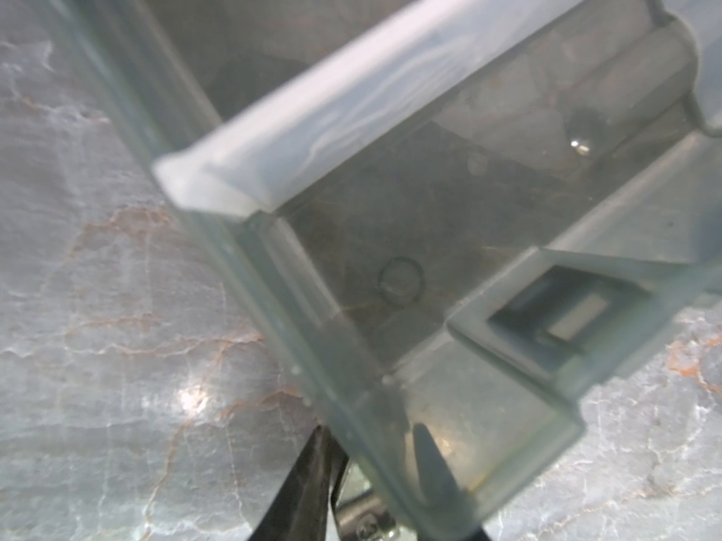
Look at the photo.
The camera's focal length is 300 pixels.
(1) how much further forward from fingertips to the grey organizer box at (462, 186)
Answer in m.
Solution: about 0.035 meters
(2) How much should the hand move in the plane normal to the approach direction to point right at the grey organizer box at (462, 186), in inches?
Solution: right by 1.3 inches / up by 2.6 inches
